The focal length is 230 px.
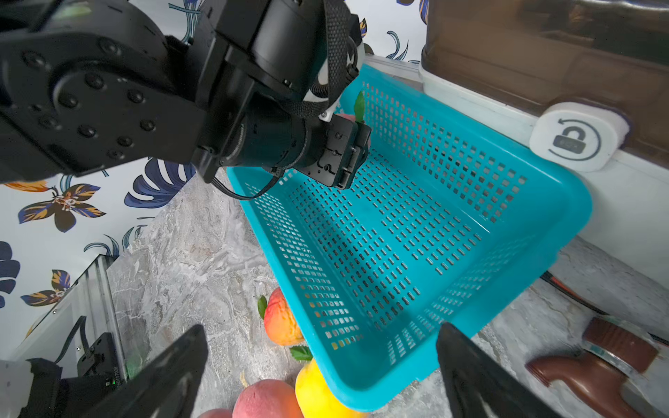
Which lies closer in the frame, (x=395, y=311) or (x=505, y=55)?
(x=505, y=55)

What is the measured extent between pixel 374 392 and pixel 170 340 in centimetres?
37.6

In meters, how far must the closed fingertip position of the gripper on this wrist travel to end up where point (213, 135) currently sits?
0.145

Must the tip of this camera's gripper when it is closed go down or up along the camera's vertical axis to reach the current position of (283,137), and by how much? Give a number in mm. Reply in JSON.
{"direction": "up", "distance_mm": 104}

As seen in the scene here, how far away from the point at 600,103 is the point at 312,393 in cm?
31.5

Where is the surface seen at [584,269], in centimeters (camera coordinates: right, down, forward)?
(27.4, 6.3, 24.6)

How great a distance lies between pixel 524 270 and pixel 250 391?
0.287 metres

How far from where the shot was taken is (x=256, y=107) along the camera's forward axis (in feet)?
0.568

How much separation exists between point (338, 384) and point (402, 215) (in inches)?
8.55

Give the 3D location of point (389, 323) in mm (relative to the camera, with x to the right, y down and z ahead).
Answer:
(79, 135, 286)

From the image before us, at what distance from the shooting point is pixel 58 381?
0.333 metres

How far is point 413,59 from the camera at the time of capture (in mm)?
489

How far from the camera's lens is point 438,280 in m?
0.286

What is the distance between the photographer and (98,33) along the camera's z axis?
11.3 cm

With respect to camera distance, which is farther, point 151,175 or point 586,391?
point 151,175

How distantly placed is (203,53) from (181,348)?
151 millimetres

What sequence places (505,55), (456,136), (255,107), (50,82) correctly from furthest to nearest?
1. (456,136)
2. (505,55)
3. (255,107)
4. (50,82)

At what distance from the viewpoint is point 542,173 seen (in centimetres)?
20.5

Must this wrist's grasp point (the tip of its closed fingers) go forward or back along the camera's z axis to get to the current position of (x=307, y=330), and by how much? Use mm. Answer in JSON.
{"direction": "forward", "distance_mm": 123}

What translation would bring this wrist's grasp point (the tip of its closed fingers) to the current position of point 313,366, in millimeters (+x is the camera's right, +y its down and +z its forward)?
(-12, 103, 143)

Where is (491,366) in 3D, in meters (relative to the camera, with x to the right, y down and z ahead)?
(0.050, 0.045, 0.070)

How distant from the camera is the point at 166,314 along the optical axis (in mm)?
421

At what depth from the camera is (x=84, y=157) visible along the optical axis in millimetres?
137

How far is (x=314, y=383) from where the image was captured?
229mm

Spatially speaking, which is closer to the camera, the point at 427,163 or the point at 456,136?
the point at 456,136

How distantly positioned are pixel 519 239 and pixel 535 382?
0.129 metres

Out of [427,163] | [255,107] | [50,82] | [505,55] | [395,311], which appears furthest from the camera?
[427,163]
